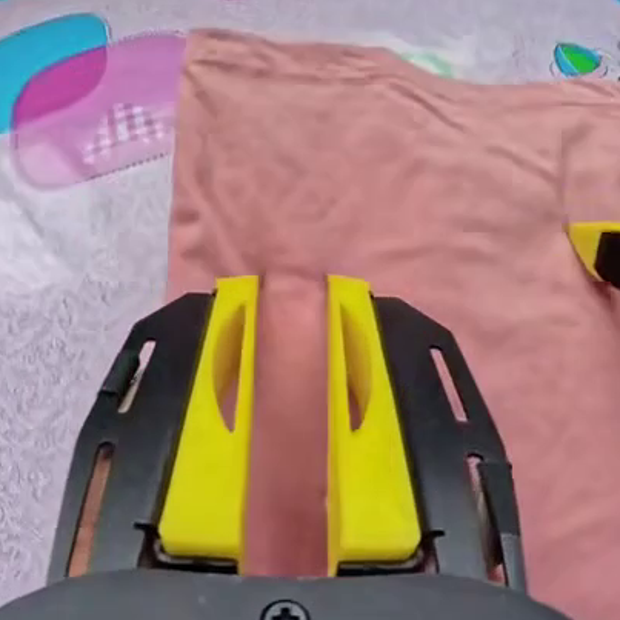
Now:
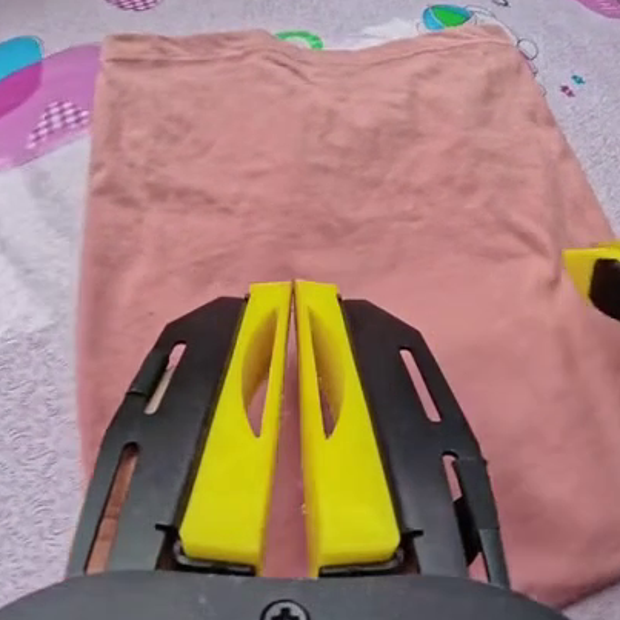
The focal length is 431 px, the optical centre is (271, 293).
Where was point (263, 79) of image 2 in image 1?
[385, 111]
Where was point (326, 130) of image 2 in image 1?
[460, 191]
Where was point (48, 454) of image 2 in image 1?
hidden
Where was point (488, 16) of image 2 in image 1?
[616, 64]
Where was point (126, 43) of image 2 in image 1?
[217, 43]
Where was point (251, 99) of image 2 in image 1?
[371, 136]
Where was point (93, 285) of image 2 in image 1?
hidden
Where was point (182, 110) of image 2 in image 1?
[284, 138]
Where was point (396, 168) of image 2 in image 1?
[536, 253]
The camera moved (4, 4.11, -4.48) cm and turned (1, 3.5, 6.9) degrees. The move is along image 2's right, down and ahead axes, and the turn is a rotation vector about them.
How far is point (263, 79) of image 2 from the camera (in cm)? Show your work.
Same point in image 1: (385, 111)
Lens distortion: too large to triangulate
Depth ≈ 26.0 cm
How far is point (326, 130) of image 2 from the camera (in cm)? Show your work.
Same point in image 1: (460, 191)
Lens distortion: too large to triangulate
Depth ≈ 24.3 cm
